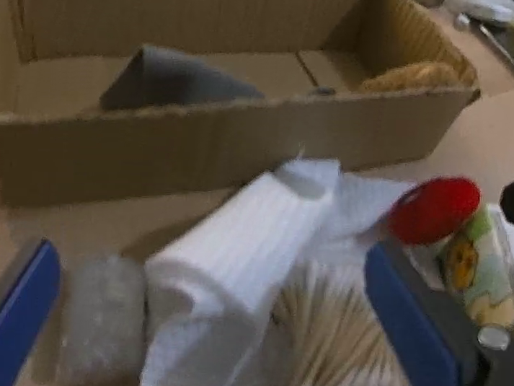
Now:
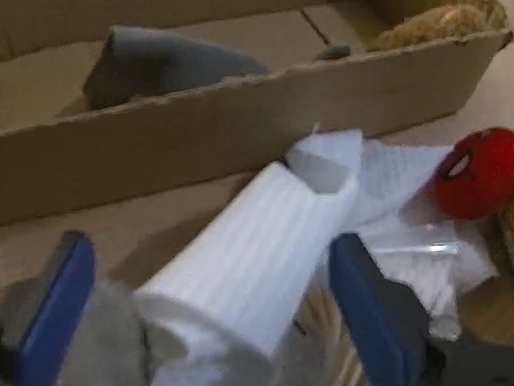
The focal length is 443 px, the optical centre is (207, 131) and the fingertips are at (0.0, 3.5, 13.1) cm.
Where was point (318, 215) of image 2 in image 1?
[300, 216]
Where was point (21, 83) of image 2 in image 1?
[36, 86]
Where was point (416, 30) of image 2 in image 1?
[395, 81]
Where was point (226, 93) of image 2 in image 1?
[233, 112]
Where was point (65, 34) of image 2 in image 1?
[86, 47]
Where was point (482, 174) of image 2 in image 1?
[437, 213]
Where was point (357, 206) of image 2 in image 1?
[330, 220]
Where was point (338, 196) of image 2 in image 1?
[318, 203]
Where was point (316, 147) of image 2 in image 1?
[299, 168]
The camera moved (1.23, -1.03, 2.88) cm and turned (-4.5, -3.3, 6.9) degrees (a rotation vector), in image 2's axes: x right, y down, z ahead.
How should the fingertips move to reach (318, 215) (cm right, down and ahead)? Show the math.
Match in image 1: (300, 216)
Lens distortion: small
With the camera's turn undone = (300, 216) rotated by (4.5, 3.3, -6.9) degrees = (333, 168)
Disparity in y = 168 − 215 = -47 px
Pixels from centre = 168 − 131 = 37 px
Depth = (focal length × move down − pixels from centre × move ahead) ÷ disparity = (443 × (-1.03) − 37 × 2.88) ÷ (-47) = (-456.29 − 106.56) ÷ (-47) = -562.85 ÷ (-47) = 12.0 cm
Right of the camera ≈ 3.1 cm
Down from the camera ≈ 2.4 cm
From the fingertips = (right, down, depth) − fingertips = (3.1, 2.4, 12.0) − (0.0, 3.5, 13.1) = (3.1, -1.1, -1.1) cm
Is that point where the fingertips would close? maybe
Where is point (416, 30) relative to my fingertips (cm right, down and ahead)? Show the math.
Match in image 1: (395, 81)
Lens distortion: too large to triangulate
Estimated depth ≈ 19.4 cm
Right of the camera ≈ 10.1 cm
Down from the camera ≈ -4.9 cm
From the fingertips = (right, down, depth) − fingertips = (10.1, -4.9, 19.4) − (0.0, 3.5, 13.1) = (10.1, -8.4, 6.3) cm
Is that point where the fingertips would close? no
